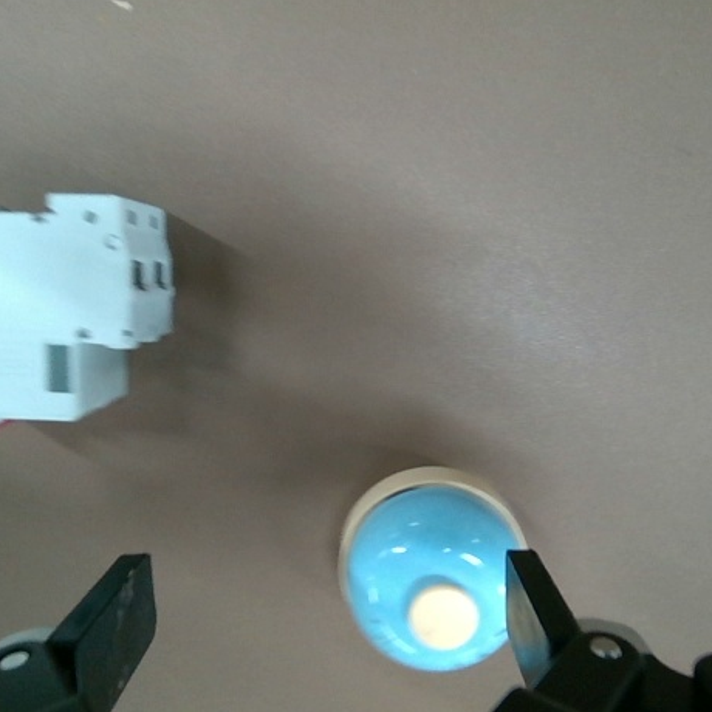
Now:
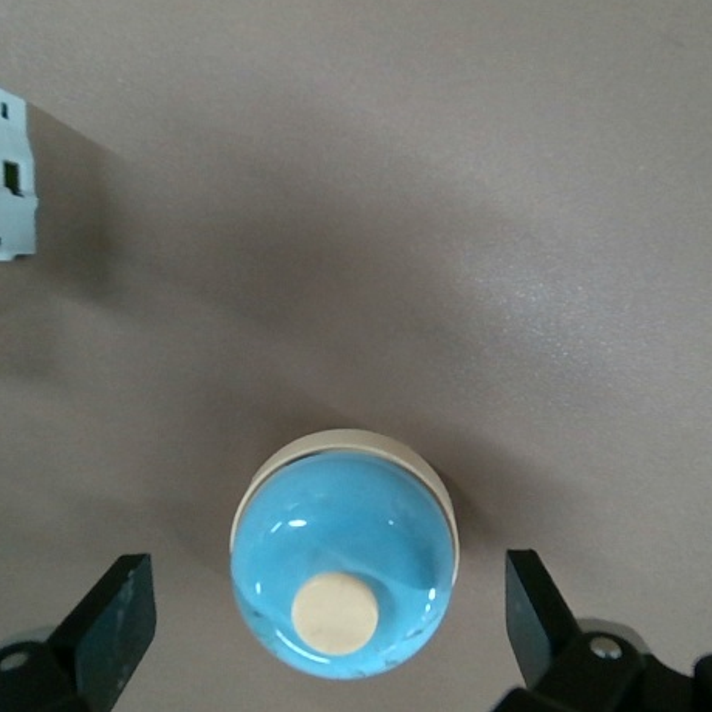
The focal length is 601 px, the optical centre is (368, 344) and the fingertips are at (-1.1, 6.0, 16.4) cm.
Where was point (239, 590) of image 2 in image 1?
[355, 604]
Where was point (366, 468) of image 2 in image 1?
[448, 498]
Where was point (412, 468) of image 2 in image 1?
[483, 494]
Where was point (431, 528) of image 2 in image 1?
[506, 543]
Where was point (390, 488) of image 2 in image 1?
[469, 513]
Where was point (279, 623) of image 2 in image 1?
[395, 627]
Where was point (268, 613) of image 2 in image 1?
[385, 620]
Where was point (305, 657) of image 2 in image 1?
[415, 653]
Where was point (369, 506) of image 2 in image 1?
[455, 530]
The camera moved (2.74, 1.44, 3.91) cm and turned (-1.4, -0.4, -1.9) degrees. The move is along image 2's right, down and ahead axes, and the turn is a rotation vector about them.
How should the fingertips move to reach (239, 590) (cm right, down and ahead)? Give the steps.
Match in image 1: (355, 604)
Lens distortion: small
With the camera's turn undone = (355, 604) rotated by (1.4, 0.4, 1.9) degrees = (351, 586)
Disparity in x = 351 - 239 = 112 px
Pixels from centre = 351 - 368 = -17 px
Depth = (focal length · move right - pixels from centre · move ahead) / disparity = (601 · 2.74 - (-17) · 3.91) / 112 = (1646.74 - (-66.47)) / 112 = 1713.21 / 112 = 15.3 cm
Right of the camera = (x - centre x) · depth / focal length = (239 - 368) · 15.3 / 601 = -3.3 cm
Down from the camera = (y - centre y) · depth / focal length = (590 - 344) · 15.3 / 601 = 6.3 cm
From the fingertips = (right, down, depth) - fingertips = (-3.3, 6.3, 15.3) - (-1.1, 6.0, 16.4) = (-2.2, 0.3, -1.1) cm
Between the fingers? maybe
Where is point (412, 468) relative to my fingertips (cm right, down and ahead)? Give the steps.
Match in image 1: (483, 494)
Lens distortion: small
With the camera's turn undone = (483, 494) rotated by (1.4, 0.4, 1.9) degrees = (482, 482)
Disparity in x = 482 - 412 = 70 px
Pixels from centre = 482 - 368 = 114 px
Depth = (focal length · move right - pixels from centre · move ahead) / disparity = (601 · 2.74 - 114 · 3.91) / 70 = (1646.74 - 445.74) / 70 = 1201 / 70 = 17.2 cm
Right of the camera = (x - centre x) · depth / focal length = (412 - 368) · 17.2 / 601 = 1.3 cm
Down from the camera = (y - centre y) · depth / focal length = (468 - 344) · 17.2 / 601 = 3.5 cm
From the fingertips = (right, down, depth) - fingertips = (1.3, 3.5, 17.2) - (-1.1, 6.0, 16.4) = (2.4, -2.5, 0.8) cm
Between the fingers? no
